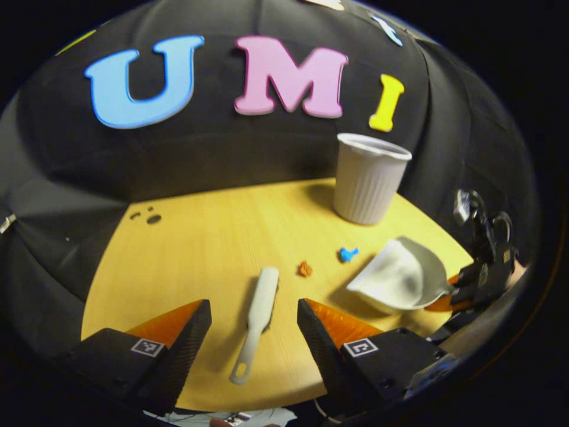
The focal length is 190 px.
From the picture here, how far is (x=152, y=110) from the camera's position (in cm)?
29.9

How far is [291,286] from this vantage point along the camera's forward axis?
0.32m

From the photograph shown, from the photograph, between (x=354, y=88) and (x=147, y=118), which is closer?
(x=147, y=118)

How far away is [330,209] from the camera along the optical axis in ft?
1.72

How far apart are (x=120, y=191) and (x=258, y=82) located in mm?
531

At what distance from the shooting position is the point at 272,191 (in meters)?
0.58

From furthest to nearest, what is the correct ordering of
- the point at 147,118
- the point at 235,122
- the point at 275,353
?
1. the point at 235,122
2. the point at 147,118
3. the point at 275,353

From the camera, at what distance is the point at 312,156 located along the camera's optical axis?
600 mm

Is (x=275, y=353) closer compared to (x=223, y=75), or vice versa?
(x=275, y=353)

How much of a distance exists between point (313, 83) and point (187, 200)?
537mm

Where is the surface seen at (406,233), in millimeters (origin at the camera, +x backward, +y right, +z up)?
(-455, 348, -59)

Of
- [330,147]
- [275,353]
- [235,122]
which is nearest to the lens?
[275,353]

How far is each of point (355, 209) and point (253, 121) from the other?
366 millimetres

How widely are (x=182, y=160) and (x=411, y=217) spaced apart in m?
0.73

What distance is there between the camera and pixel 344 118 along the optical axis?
517mm

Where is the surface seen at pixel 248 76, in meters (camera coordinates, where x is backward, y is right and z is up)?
(-0.341, -0.067, 0.377)

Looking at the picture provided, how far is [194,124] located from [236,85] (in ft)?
0.51

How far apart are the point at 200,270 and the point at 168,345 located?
0.28 m

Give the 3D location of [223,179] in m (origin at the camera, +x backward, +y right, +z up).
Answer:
(-0.545, -0.184, 0.117)

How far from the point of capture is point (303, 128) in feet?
1.68

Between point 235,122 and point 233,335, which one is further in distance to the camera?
point 235,122

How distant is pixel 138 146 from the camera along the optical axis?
357mm

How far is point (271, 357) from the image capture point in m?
0.20
